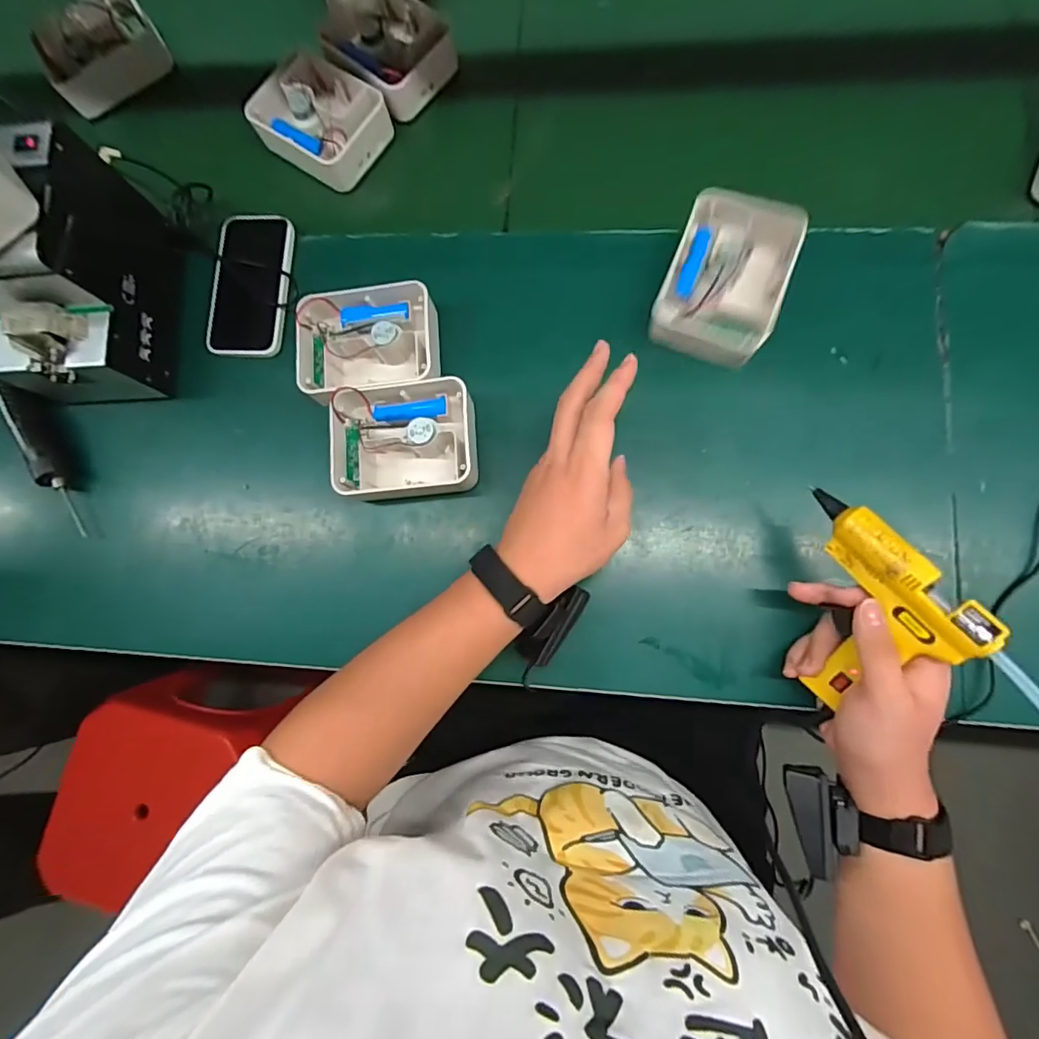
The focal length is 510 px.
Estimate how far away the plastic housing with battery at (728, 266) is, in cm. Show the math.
Edges: (758, 196), (699, 359)
Real size parallel to the image plane: about 15.7 cm
Size in pixels = sqrt((758 - 699)^2 + (359 - 196)^2) = 173 px
Depth = focal length * real size / size in pixels = 510 * 15.7 / 173 = 46.3 cm
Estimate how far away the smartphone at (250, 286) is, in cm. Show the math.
Edges: (260, 215), (242, 357)
Real size parallel to the image plane: about 14.6 cm
Size in pixels = sqrt((260 - 242)^2 + (357 - 215)^2) = 143 px
Depth = focal length * real size / size in pixels = 510 * 14.6 / 143 = 52.1 cm
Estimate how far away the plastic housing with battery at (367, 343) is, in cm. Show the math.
Edges: (296, 342), (439, 343)
Real size parallel to the image plane: about 13.7 cm
Size in pixels = sqrt((439 - 296)^2 + (343 - 342)^2) = 143 px
Depth = focal length * real size / size in pixels = 510 * 13.7 / 143 = 48.9 cm
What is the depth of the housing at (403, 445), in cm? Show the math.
Edges: (329, 438), (477, 439)
Real size parallel to the image plane: about 13.7 cm
Size in pixels = sqrt((477 - 329)^2 + (439 - 438)^2) = 148 px
Depth = focal length * real size / size in pixels = 510 * 13.7 / 148 = 47.2 cm
